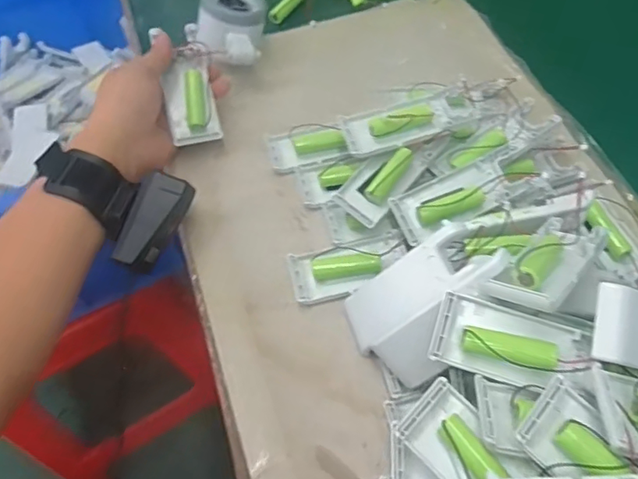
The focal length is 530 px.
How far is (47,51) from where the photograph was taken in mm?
777

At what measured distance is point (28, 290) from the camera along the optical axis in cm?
32.2

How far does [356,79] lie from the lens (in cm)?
51.9

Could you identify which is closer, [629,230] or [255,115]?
[629,230]

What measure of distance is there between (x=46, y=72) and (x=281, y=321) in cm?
60.2

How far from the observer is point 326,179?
1.396 ft

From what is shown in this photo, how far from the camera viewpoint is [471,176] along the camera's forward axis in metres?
0.391

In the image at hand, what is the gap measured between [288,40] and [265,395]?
1.167ft

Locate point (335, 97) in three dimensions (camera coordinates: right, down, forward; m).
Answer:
(0.017, -0.140, 0.511)

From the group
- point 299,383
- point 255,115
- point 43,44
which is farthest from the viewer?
point 43,44

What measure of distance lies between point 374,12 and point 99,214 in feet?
1.161

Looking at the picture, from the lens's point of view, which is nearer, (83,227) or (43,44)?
(83,227)

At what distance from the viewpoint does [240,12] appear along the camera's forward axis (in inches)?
18.71

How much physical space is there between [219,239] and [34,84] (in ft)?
1.659

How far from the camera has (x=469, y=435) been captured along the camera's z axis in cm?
27.3

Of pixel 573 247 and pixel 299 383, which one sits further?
pixel 299 383

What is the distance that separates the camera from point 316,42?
0.536m

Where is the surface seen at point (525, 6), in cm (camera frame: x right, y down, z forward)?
(46.8, -52.8, 113.7)

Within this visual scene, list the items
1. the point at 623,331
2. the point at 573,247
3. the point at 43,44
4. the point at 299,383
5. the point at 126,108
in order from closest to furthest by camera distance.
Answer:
the point at 623,331 → the point at 573,247 → the point at 299,383 → the point at 126,108 → the point at 43,44

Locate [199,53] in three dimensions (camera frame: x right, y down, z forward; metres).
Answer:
(-0.101, -0.159, 0.447)

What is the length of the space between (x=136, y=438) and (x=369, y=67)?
729mm

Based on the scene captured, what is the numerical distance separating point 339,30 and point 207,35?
144 mm

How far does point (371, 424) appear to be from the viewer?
0.338 metres
